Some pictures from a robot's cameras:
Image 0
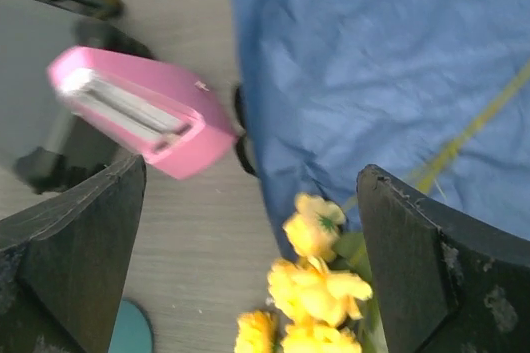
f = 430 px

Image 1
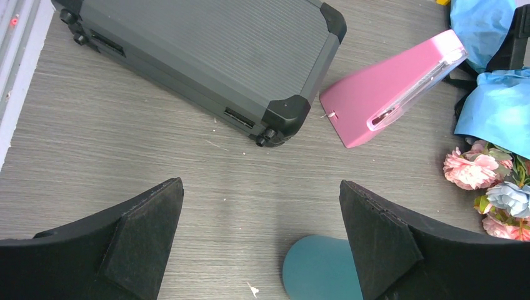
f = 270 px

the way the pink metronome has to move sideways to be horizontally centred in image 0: right.
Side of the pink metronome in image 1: right.
